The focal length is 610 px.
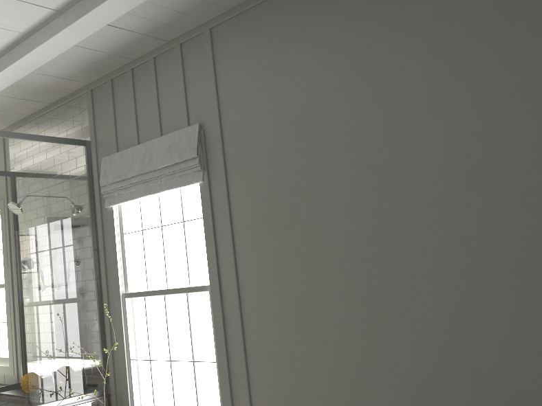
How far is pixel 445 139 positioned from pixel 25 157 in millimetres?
2816

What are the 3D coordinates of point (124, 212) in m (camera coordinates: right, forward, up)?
(-1.05, 4.31, -0.07)

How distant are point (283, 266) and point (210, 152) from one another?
86 centimetres

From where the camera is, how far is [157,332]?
4006 millimetres

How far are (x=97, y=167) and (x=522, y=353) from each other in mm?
3085

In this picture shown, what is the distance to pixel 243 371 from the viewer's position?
349 centimetres

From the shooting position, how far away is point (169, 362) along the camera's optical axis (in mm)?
3923

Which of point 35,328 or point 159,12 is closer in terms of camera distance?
point 159,12

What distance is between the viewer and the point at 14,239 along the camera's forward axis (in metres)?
3.95

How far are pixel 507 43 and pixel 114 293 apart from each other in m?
2.96

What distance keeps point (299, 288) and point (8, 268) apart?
1.99 metres

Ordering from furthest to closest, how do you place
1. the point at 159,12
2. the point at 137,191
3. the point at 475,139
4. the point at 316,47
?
the point at 137,191
the point at 159,12
the point at 316,47
the point at 475,139

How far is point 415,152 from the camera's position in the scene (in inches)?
113

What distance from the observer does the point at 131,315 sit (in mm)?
4186

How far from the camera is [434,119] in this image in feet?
9.26

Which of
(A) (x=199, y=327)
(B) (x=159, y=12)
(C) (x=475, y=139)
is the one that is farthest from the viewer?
(A) (x=199, y=327)

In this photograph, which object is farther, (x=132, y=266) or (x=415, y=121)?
(x=132, y=266)

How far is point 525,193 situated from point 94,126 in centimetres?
307

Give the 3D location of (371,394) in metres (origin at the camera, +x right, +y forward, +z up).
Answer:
(0.48, 2.99, -0.92)

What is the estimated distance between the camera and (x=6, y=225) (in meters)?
3.92

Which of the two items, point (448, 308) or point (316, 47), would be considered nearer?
point (448, 308)

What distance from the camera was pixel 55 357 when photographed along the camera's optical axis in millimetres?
4049

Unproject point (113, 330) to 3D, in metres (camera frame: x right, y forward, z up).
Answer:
(-1.14, 4.29, -0.92)
